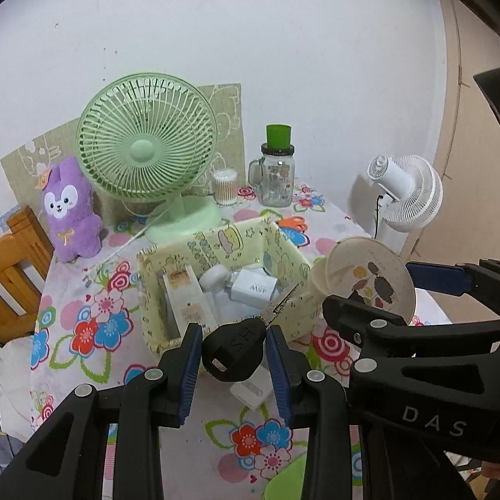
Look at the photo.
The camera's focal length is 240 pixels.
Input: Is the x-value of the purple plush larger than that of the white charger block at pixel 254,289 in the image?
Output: no
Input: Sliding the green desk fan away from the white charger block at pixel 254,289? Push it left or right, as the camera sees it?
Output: left
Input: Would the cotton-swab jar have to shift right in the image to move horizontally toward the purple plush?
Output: no
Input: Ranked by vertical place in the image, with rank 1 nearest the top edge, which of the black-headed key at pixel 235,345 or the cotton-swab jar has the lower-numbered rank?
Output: the cotton-swab jar
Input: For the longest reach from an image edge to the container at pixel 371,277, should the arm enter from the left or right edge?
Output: left
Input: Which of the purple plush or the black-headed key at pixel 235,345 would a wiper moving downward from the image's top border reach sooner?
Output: the purple plush
